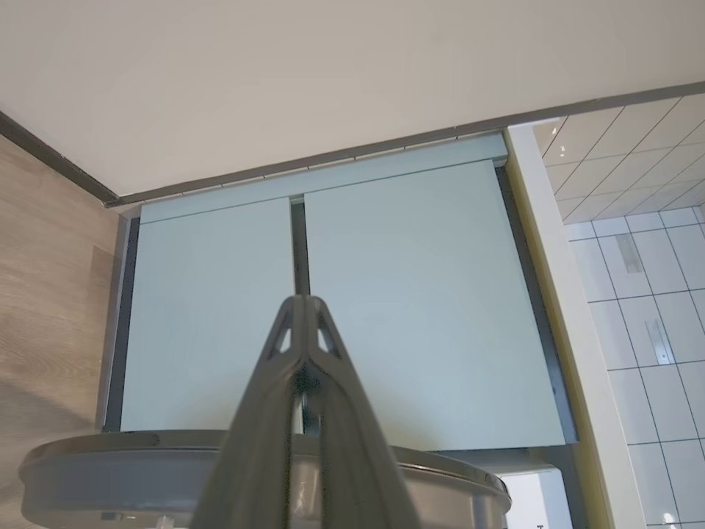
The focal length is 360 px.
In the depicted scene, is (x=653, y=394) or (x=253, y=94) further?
(x=653, y=394)

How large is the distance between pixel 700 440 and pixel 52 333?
4.669 feet

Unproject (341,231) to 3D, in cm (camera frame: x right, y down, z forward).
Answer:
(-2.2, -6.2, 69.4)

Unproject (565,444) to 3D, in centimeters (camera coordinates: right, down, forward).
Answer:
(32.6, 27.8, 59.7)

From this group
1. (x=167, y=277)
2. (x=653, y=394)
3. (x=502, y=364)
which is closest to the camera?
(x=502, y=364)

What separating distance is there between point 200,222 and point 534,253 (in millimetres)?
648

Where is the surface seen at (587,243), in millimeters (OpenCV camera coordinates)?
(630, -57, 1049)

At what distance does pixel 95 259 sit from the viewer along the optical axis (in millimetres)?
761

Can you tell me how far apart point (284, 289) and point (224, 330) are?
141 millimetres

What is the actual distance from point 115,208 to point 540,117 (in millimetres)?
938

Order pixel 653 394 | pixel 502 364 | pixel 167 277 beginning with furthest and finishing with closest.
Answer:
pixel 653 394
pixel 167 277
pixel 502 364

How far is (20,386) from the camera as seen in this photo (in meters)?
0.544

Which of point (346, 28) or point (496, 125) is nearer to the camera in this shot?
point (346, 28)

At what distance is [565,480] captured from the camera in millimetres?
580

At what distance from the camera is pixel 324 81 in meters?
0.575

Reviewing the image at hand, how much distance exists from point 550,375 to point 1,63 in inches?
38.53

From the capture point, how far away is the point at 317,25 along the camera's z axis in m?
0.489

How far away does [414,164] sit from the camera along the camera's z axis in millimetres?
707

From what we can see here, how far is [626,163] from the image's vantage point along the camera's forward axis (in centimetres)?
82.9

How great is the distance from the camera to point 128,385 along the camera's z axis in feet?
2.207

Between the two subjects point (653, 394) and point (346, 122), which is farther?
point (653, 394)

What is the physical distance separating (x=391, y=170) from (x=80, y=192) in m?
0.697

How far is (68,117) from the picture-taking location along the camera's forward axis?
1.908ft
